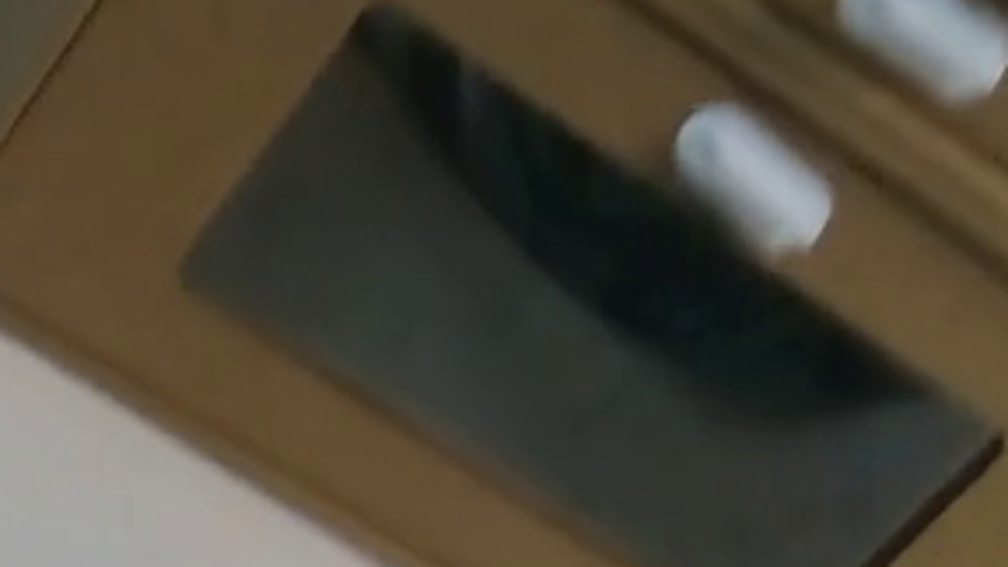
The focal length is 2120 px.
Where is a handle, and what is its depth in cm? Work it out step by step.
Position in the image: (736, 162)
Endpoints: (686, 121), (819, 240)
Size in the image = sqrt((819 - 686)^2 + (240 - 121)^2) = 178 px
Real size: about 3.5 cm
Distance from the camera = focal length * real size / size in the image = 2120 * 3.5 / 178 = 41.7 cm
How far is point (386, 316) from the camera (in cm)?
42.5
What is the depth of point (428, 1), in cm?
39.7
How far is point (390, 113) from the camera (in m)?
0.408
